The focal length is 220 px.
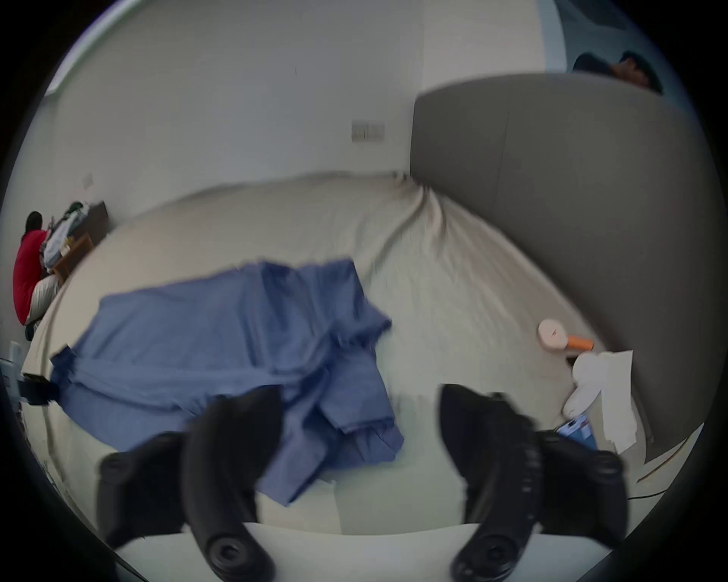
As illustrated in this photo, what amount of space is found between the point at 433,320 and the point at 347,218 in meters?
0.377

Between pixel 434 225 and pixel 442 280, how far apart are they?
0.237 metres

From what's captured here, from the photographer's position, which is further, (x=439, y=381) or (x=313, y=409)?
(x=439, y=381)

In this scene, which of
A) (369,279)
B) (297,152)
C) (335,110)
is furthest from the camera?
(297,152)

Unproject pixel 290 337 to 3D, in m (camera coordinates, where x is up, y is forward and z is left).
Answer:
(-0.054, 0.243, 0.087)

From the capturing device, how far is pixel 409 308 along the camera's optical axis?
0.995 feet

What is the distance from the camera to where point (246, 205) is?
66.4 centimetres

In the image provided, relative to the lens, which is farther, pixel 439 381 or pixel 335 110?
pixel 335 110

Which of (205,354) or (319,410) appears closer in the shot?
(319,410)

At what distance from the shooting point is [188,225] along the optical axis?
0.562 metres

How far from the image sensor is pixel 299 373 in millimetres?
197

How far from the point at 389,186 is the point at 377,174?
0.279 meters

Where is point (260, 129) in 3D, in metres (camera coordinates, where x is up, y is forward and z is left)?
(0.858, 0.836, 0.545)

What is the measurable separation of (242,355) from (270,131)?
3.850 feet

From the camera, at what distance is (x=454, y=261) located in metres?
0.404

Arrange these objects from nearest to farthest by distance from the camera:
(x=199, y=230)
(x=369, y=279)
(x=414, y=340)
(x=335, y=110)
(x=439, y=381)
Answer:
1. (x=439, y=381)
2. (x=414, y=340)
3. (x=369, y=279)
4. (x=199, y=230)
5. (x=335, y=110)

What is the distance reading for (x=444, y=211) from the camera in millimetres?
618

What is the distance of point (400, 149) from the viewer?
3.423ft

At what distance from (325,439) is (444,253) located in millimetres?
396

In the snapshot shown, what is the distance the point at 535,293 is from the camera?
1.096 feet

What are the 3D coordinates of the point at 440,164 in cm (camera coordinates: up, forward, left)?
(52.5, 75.2, -31.3)

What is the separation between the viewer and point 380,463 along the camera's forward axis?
154 millimetres

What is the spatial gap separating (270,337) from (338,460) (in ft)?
0.513
